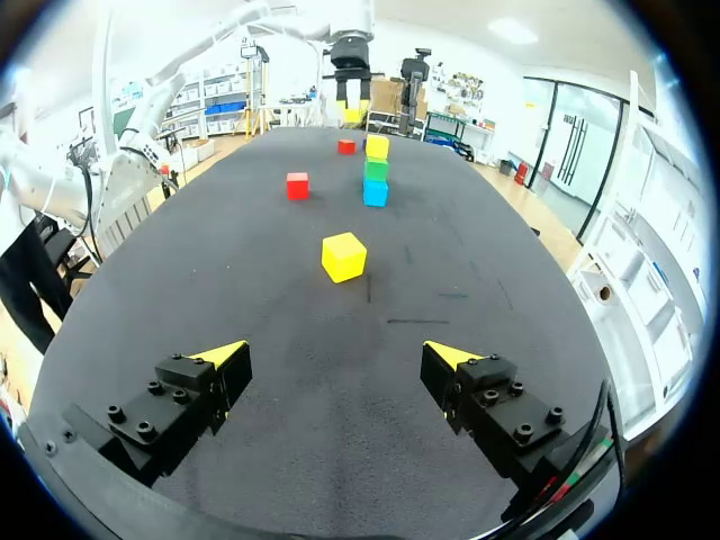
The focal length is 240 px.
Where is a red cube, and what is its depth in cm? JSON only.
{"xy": [298, 180], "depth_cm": 31.7}
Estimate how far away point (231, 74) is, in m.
3.157
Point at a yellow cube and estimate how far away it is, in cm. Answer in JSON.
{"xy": [343, 252], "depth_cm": 20.3}
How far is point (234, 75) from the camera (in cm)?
318.4
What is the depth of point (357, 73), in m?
0.388
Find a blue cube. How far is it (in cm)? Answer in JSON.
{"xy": [376, 190], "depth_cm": 32.1}
